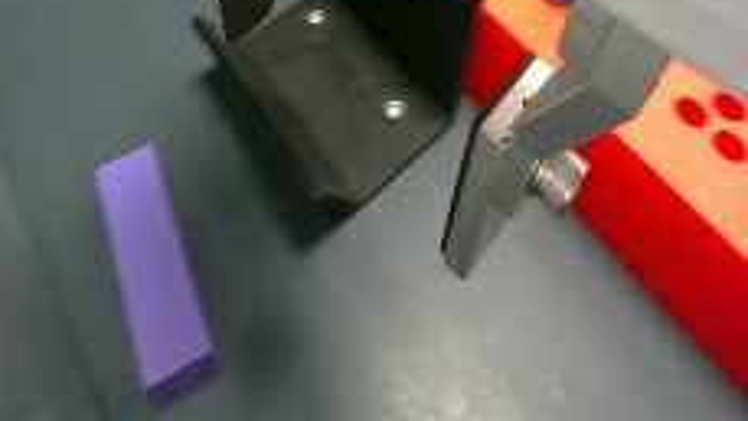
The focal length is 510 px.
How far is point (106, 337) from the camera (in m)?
0.253
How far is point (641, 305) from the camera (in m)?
0.258
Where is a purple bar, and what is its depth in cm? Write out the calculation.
Position in the image: (171, 341)
Opposite edges: (120, 282), (186, 265)
Size in the image = sqrt((186 - 120)^2 + (282 - 265)^2) = 68 px
True size ≈ 3.2 cm
Depth = focal length * true size / size in the image = 510 * 3.2 / 68 = 24.0 cm
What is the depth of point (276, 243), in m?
0.274
